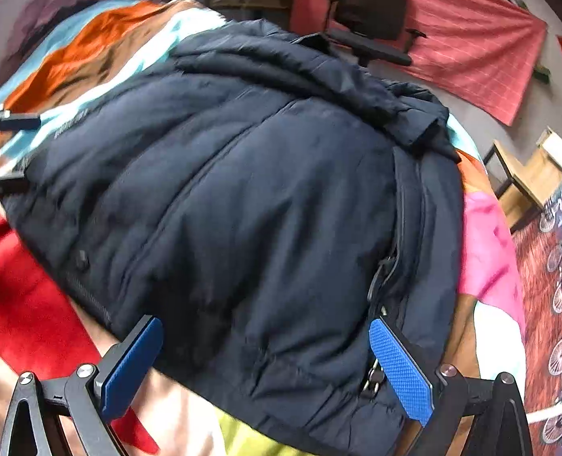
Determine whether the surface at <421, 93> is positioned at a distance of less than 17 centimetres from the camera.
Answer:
no
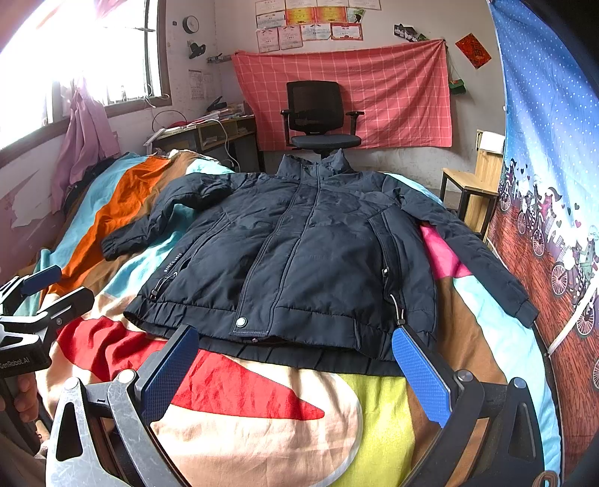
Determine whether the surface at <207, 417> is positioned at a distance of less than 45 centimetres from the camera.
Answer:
yes
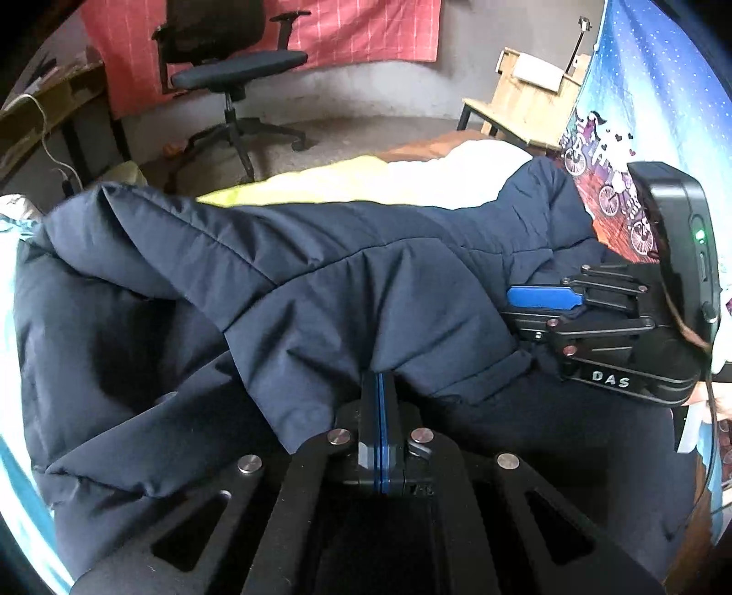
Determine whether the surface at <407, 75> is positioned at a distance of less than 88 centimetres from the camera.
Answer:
no
